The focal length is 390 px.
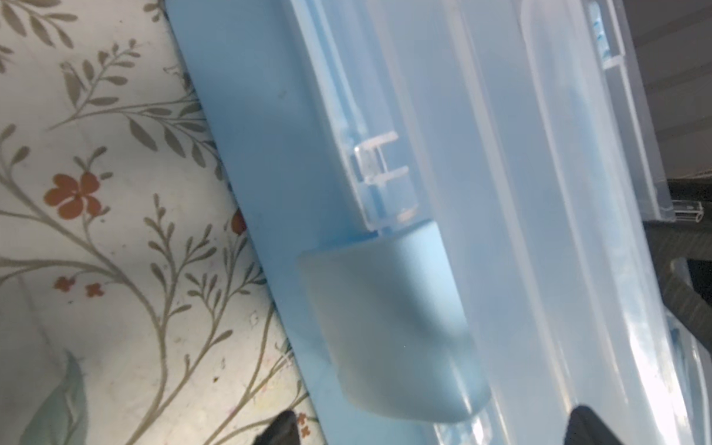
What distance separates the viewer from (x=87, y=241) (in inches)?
5.09

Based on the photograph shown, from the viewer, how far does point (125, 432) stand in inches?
5.03

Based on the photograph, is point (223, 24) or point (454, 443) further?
point (223, 24)

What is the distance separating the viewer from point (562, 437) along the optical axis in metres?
0.108

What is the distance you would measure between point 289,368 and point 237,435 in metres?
0.026

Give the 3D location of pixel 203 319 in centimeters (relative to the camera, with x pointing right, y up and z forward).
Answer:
(-4.8, -3.0, 14.6)

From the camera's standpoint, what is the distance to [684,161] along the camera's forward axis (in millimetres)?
415

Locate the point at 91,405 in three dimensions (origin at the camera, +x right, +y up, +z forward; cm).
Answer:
(-6.8, -4.5, 12.4)

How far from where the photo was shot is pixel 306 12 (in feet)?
0.284

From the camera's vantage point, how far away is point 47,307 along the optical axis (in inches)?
4.79

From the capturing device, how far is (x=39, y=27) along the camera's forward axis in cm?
13.1

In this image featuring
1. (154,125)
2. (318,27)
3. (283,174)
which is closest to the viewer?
(318,27)

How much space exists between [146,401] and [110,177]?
0.063m

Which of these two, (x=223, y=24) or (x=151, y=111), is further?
(x=151, y=111)

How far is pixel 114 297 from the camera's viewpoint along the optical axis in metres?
0.131

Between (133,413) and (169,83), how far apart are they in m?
0.099

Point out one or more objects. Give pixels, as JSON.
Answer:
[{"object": "clear lid", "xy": [479, 157]}, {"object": "side latch", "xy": [394, 321]}]

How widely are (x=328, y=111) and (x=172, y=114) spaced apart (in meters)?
0.082
